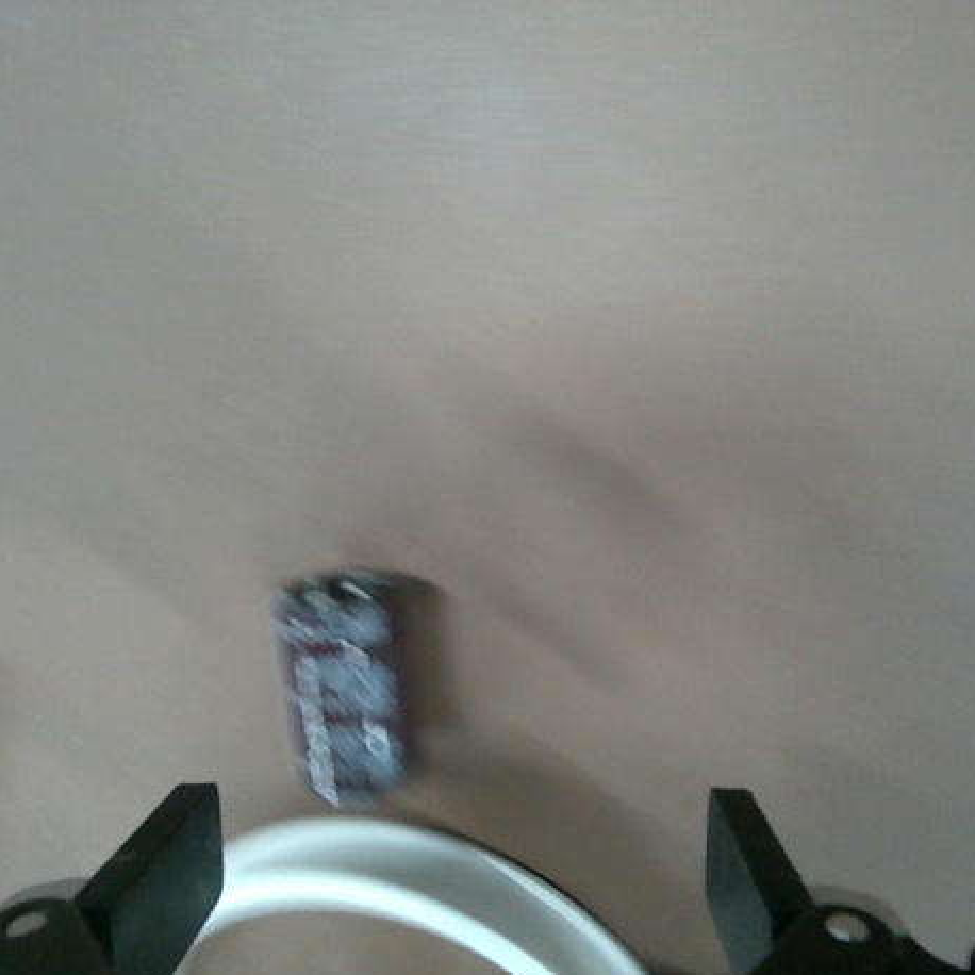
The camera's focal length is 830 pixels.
| physical length of the dark capacitor | 2.1 inches |
| breadth of the dark capacitor | 1.1 inches |
